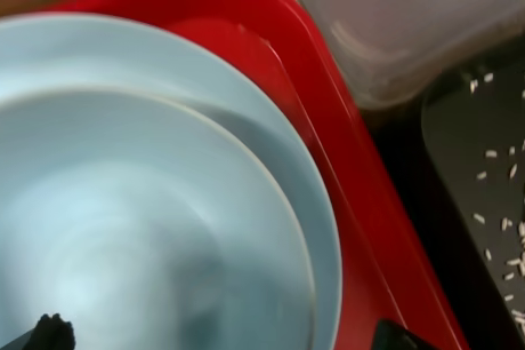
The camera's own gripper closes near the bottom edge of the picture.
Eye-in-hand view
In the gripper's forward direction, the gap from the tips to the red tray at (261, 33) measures 11.1 centimeters.
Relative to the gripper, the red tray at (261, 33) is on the right.
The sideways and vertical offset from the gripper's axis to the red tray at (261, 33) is 1.8 centimeters right and 6.9 centimeters up.
